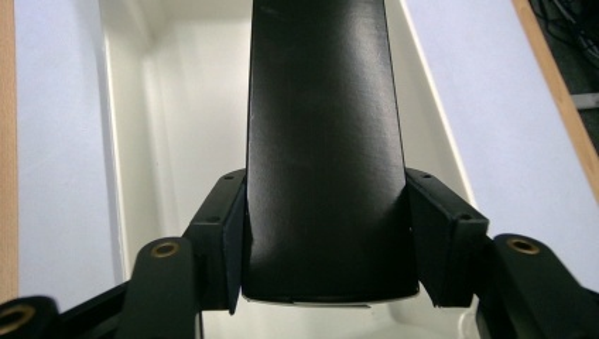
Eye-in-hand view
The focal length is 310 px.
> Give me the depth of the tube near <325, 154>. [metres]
Roughly 0.092m from the viewpoint.
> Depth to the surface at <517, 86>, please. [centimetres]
Roughly 34.6cm from the viewpoint.
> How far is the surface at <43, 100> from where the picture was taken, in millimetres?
The surface at <43, 100> sits about 221mm away.
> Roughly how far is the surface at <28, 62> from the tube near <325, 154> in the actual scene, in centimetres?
About 25.7cm, straight-line.
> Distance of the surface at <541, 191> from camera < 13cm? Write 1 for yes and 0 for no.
0
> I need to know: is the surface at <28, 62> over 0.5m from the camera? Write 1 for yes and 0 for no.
0
